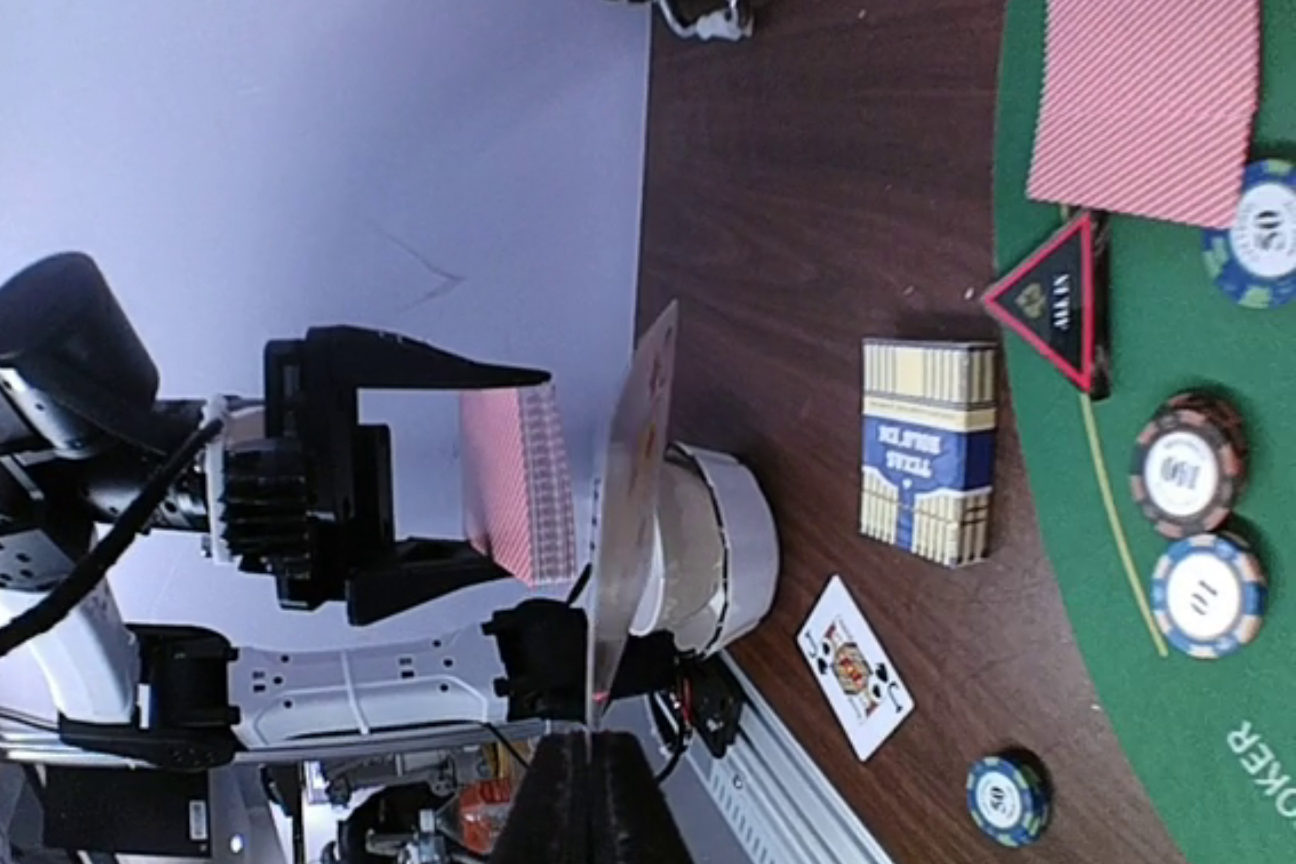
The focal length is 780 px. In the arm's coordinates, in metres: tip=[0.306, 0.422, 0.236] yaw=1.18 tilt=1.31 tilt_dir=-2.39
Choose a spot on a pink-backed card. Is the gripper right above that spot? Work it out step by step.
Pink-backed card: pixel (1150, 74)
Spot straight below the gripper: right of the image
Offset right in the image ≈ -0.045 m
Offset up in the image ≈ 0.140 m
Image right, in the arm's axes = (cos(yaw), sin(yaw)) = (cos(1.18), sin(1.18)) = (0.381, 0.925)
Image up, in the arm's axes = (-sin(yaw), cos(yaw)) = (-0.925, 0.381)
Move = offset right * image right + offset up * image up = -0.045 * (0.381, 0.925) + 0.140 * (-0.925, 0.381) = (-0.147, 0.012) m
New position = tip + move = (0.306, 0.422) + (-0.147, 0.012) = (0.159, 0.434) m
Distance to move = sqrt((-0.147)^2 + 0.012^2) = 0.147 m
Lined up (within 0.02 m)? 0.147 >= 0.02, so no
